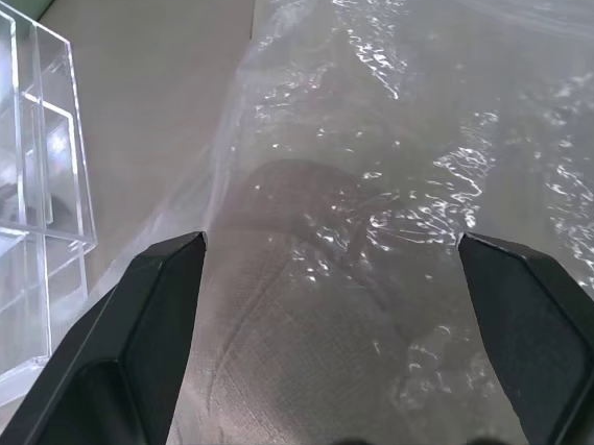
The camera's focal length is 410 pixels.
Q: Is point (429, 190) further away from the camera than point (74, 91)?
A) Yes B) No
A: B)
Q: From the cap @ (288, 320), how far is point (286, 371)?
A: 12 millimetres
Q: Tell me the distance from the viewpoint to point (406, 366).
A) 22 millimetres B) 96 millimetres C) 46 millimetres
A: B)
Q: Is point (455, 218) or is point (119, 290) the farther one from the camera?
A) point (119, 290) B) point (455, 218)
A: B)
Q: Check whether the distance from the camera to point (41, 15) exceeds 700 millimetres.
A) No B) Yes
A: A)
